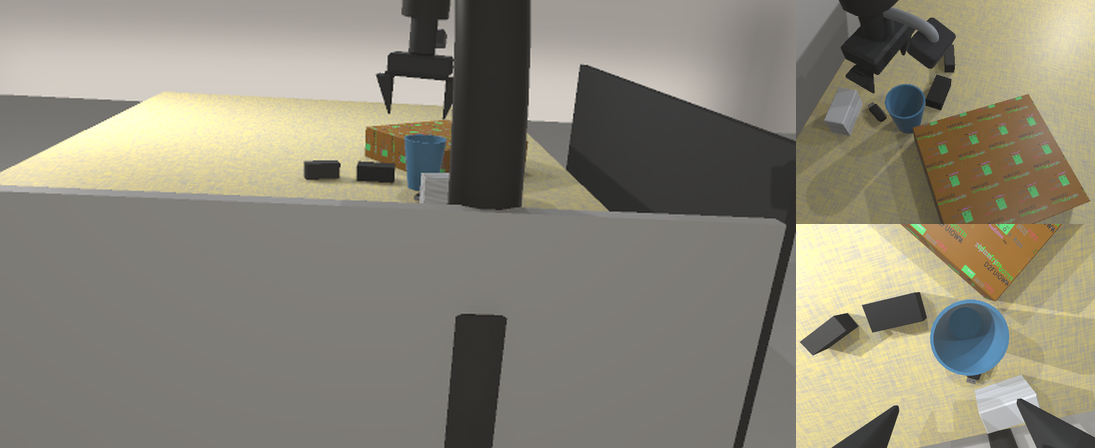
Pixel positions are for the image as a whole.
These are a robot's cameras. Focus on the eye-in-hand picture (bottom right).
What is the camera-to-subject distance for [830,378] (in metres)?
0.265

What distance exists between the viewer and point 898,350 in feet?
0.810

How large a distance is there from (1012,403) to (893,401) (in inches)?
7.02

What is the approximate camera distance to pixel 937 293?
22.4 cm

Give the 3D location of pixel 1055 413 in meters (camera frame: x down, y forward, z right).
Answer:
(0.126, 0.259, 0.177)

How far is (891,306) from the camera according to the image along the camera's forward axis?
20.4 centimetres

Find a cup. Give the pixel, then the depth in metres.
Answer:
(969, 337), 0.232 metres

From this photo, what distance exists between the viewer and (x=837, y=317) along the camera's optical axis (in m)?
0.215

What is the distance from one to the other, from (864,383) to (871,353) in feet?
0.172

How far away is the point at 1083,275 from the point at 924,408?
289 millimetres

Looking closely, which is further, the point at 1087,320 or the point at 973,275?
the point at 1087,320

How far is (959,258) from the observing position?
15.6 centimetres

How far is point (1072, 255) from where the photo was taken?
0.663ft

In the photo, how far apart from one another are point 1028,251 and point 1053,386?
202 millimetres

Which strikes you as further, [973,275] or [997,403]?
[997,403]

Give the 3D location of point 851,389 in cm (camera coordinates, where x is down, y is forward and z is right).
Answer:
(8.3, 26.8, -14.5)

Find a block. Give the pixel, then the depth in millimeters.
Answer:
(1004, 403), 204 millimeters

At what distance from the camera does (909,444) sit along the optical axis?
0.953 feet
